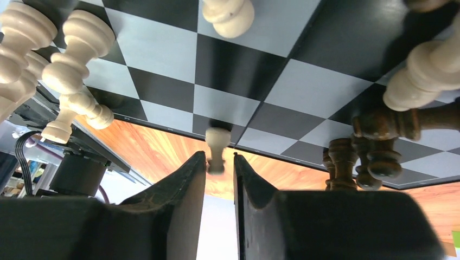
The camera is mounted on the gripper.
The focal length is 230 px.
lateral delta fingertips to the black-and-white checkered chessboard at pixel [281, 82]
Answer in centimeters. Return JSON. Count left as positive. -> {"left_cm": -2.8}
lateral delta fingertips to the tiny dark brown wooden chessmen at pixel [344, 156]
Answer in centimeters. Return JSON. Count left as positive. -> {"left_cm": -6.8}
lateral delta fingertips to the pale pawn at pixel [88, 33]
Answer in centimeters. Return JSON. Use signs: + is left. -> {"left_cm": 4.1}
